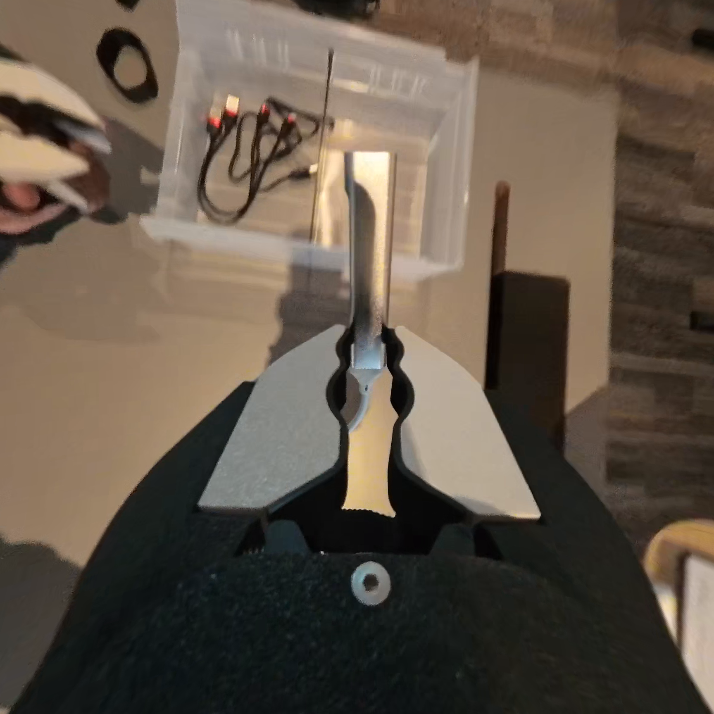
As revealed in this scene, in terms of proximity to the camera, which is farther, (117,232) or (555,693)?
(117,232)

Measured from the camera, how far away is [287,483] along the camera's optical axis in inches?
2.72

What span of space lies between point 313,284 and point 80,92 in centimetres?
32.0

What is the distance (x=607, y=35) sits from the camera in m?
1.37

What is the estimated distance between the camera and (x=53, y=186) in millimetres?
233

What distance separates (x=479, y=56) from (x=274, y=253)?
1547mm

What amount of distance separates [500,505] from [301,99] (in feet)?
1.49

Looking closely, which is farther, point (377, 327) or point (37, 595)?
point (37, 595)

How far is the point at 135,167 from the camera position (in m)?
0.37

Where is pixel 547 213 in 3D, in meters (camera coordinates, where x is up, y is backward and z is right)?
(0.192, -0.435, 0.258)

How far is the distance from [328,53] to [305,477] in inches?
16.08

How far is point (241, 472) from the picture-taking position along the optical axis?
0.233 feet

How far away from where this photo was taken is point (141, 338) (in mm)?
364

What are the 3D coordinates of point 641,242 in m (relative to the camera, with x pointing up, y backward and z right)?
(0.479, -1.342, 1.192)

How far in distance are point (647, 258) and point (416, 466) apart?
1.81 metres

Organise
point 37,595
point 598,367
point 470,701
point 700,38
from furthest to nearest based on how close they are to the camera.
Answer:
point 700,38 > point 598,367 > point 37,595 > point 470,701

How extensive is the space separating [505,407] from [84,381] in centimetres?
41.7

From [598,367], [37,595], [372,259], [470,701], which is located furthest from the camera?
[598,367]

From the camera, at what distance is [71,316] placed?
356mm

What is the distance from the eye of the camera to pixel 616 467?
4.169ft

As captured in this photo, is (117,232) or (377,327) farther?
(117,232)

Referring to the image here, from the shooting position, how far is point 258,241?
0.979 feet

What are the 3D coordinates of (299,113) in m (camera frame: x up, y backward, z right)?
(0.282, -0.382, -0.066)
